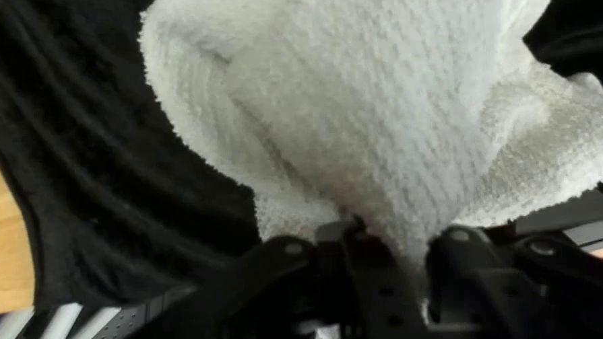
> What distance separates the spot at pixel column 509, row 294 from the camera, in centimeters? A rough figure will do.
10 cm
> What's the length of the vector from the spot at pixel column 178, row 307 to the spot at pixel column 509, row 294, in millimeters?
65 mm
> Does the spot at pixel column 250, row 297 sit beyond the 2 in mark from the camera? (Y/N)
Y
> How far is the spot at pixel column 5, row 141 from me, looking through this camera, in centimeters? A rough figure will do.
21 cm
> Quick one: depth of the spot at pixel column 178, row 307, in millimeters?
99 mm
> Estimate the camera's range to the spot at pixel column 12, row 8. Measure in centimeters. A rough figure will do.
18 cm
